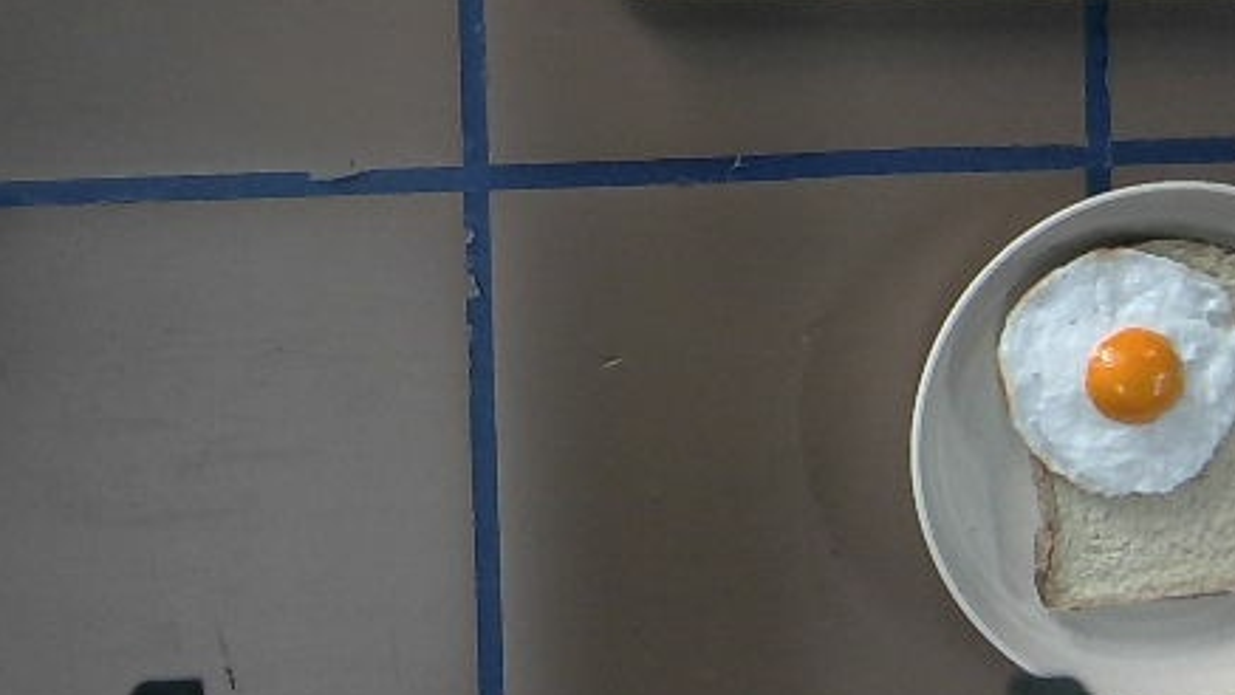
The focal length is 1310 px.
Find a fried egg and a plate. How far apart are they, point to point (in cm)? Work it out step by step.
Fried egg: at (1123, 348), depth ≈ 47.7 cm
Plate: at (1205, 654), depth ≈ 50.2 cm
Gap in the image plane ≈ 12.8 cm
Depth gap = 50.2 - 47.7 = 2.5 cm
Straight-line distance = √(gap in the image plane² + depth gap²) = √(12.8² + 2.5²) = 13.0 cm
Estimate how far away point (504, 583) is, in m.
0.52
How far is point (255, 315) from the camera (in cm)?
51.1
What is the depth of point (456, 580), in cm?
51.5
